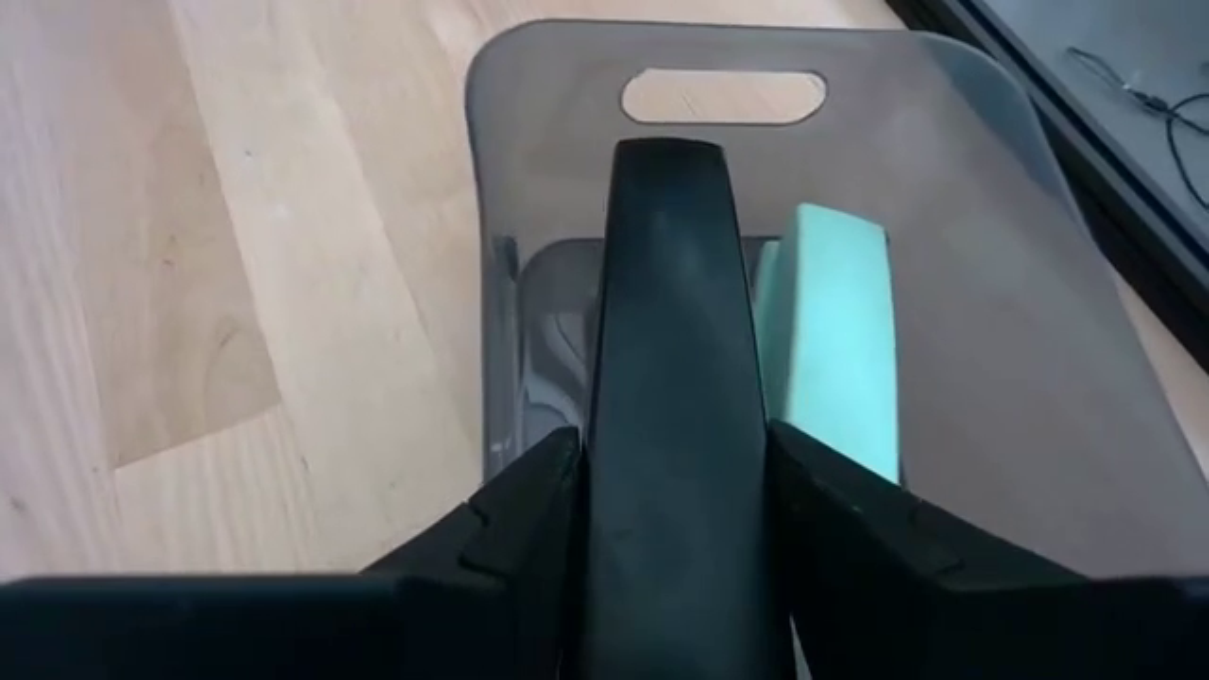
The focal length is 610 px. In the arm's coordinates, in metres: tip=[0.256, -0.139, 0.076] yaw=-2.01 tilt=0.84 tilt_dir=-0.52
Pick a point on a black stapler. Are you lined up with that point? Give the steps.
Black stapler: at (682, 395)
Going straight down, the gripper lands at: (666, 449)
Offset right in the picture ≈ 0.001 m
Offset up in the picture ≈ 0.006 m
Picture right, in the arm's axes = (cos(yaw), sin(yaw)) = (cos(-2.01), sin(-2.01)) = (-0.425, -0.905)
Picture up, in the arm's axes = (-sin(yaw), cos(yaw)) = (0.905, -0.425)
Move = offset right × picture right + offset up × picture up = 0.001 × (-0.425, -0.905) + 0.006 × (0.905, -0.425) = (0.005, -0.003) m
Goal = tip + move = (0.256, -0.139) + (0.005, -0.003) = (0.261, -0.142) m
Distance to move = √(0.005² + (-0.003)²) = 0.006 m
Lined up (within 0.02 m)? 0.006 < 0.02, so yes
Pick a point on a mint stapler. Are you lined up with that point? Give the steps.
Mint stapler: at (830, 323)
Going straight down, the gripper lands at: (666, 449)
Offset right in the picture ≈ 0.049 m
Offset up in the picture ≈ 0.043 m
Picture right, in the arm's axes = (cos(yaw), sin(yaw)) = (cos(-2.01), sin(-2.01)) = (-0.425, -0.905)
Picture up, in the arm's axes = (-sin(yaw), cos(yaw)) = (0.905, -0.425)
Move = offset right × picture right + offset up × picture up = 0.049 × (-0.425, -0.905) + 0.043 × (0.905, -0.425) = (0.018, -0.063) m
Goal = tip + move = (0.256, -0.139) + (0.018, -0.063) = (0.274, -0.202) m
Distance to move = √(0.018² + (-0.063)²) = 0.066 m
Lined up (within 0.02 m)? 0.066 ≥ 0.02, so no
